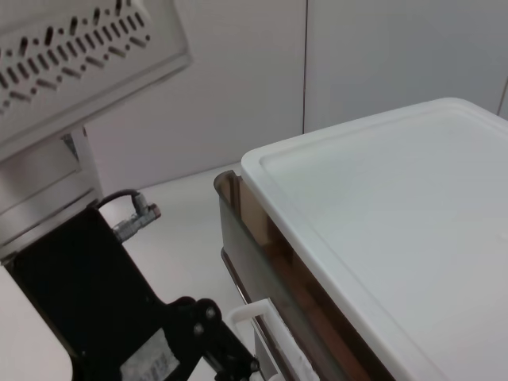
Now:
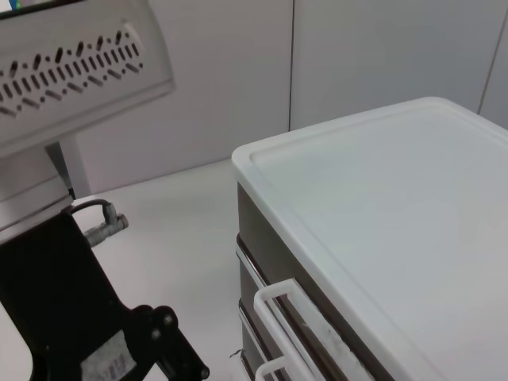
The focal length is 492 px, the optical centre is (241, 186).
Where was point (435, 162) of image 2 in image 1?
[453, 166]
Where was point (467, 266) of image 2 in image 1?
[488, 276]
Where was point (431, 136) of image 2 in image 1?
[449, 140]
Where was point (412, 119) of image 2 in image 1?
[429, 121]
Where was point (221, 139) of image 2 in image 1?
[234, 142]
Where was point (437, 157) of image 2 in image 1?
[456, 161]
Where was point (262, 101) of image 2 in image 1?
[275, 103]
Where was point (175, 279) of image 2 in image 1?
[187, 284]
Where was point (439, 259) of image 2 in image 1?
[458, 268]
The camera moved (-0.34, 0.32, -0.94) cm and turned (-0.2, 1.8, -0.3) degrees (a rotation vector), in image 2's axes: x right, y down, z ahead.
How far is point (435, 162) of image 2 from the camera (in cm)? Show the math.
In image 1: (453, 166)
Lens distortion: small
Corrected for the turn = (453, 166) rotated by (0.2, -1.8, 0.3) degrees = (435, 166)
Shift in y = 166 − 162 = 4 px, too small to triangulate
Depth ≈ 38.2 cm
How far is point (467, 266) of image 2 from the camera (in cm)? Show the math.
In image 1: (488, 276)
Lens distortion: small
Corrected for the turn = (488, 276) rotated by (0.2, -1.8, 0.3) degrees = (468, 274)
Shift in y = 274 − 266 = 8 px, too small to triangulate
Depth ≈ 30.2 cm
